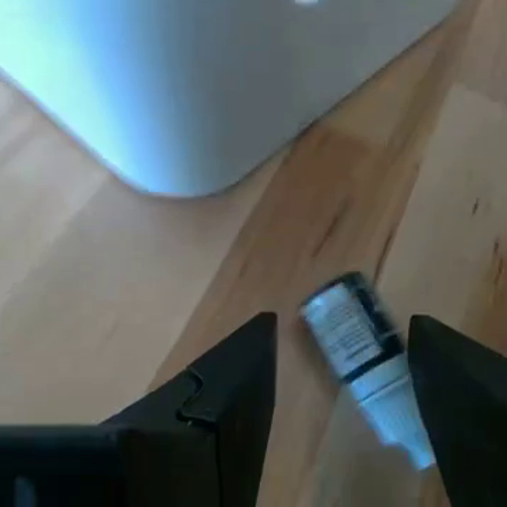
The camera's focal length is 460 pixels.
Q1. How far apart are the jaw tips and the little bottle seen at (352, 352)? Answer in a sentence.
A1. The gap from the gripper tips to the little bottle seen at (352, 352) is around 0.2 inches.

